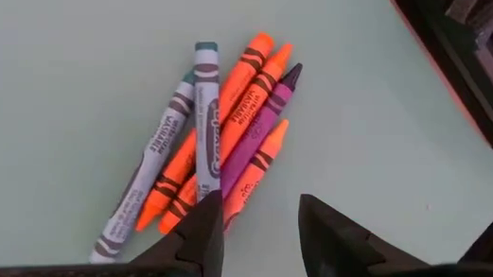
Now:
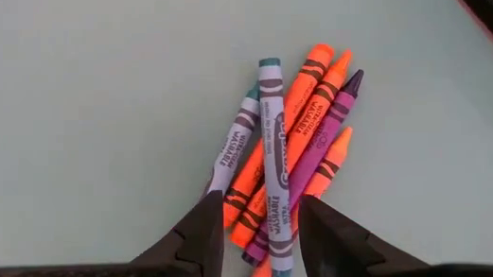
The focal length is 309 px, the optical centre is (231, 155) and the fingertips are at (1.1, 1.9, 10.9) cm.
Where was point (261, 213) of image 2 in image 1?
[191, 201]
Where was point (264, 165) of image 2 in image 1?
[196, 153]
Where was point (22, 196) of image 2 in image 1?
out of view
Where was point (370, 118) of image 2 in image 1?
[306, 113]
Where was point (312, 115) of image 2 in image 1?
[249, 105]
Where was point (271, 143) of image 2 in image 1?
[203, 130]
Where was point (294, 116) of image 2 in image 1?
[231, 105]
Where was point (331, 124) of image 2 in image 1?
[268, 115]
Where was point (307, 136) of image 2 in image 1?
[242, 126]
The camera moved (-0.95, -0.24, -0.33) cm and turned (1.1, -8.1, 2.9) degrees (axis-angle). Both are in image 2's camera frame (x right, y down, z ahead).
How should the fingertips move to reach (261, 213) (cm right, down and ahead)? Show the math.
Same point in image 1: (191, 201)
Lens distortion: small
Without the rotation = (191, 201) rotated by (-1.1, 8.1, -2.9) degrees = (237, 208)
Disparity in x = 237 − 261 = -24 px
Pixels from centre = 237 − 231 = 6 px
Depth = (focal length × move right − pixels from centre × move ahead) ÷ disparity = (309 × (-0.95) − 6 × (-0.33)) ÷ (-24) = (-293.55 − (-1.98)) ÷ (-24) = -291.57 ÷ (-24) = 12.1 cm
Right of the camera = (x − centre x) × depth ÷ focal length = (261 − 231) × 12.1 ÷ 309 = 1.2 cm
Down from the camera = (y − centre y) × depth ÷ focal length = (213 − 155) × 12.1 ÷ 309 = 2.3 cm
Offset = (right, down, depth) − fingertips = (1.2, 2.3, 12.1) − (1.1, 1.9, 10.9) = (0.1, 0.4, 1.2) cm
If I closed now, would that point be between the fingertips? maybe
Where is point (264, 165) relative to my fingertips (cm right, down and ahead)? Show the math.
Same point in image 1: (196, 153)
Lens distortion: small
Without the rotation = (196, 153) rotated by (-1.1, 8.1, -2.9) degrees = (240, 160)
Disparity in x = 240 − 264 = -24 px
Pixels from centre = 240 − 231 = 9 px
Depth = (focal length × move right − pixels from centre × move ahead) ÷ disparity = (309 × (-0.95) − 9 × (-0.33)) ÷ (-24) = (-293.55 − (-2.97)) ÷ (-24) = -290.58 ÷ (-24) = 12.1 cm
Right of the camera = (x − centre x) × depth ÷ focal length = (264 − 231) × 12.1 ÷ 309 = 1.3 cm
Down from the camera = (y − centre y) × depth ÷ focal length = (165 − 155) × 12.1 ÷ 309 = 0.4 cm
Offset = (right, down, depth) − fingertips = (1.3, 0.4, 12.1) − (1.1, 1.9, 10.9) = (0.2, -1.5, 1.2) cm
If I closed now, would that point be between the fingertips? no
